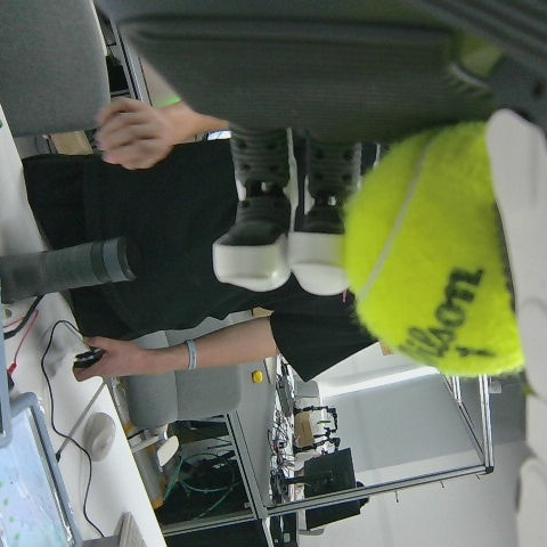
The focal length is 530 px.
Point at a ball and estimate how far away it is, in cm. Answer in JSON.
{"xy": [425, 264], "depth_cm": 9.3}
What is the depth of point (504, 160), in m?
0.071
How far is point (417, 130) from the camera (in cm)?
9.4
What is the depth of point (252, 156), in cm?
15.9
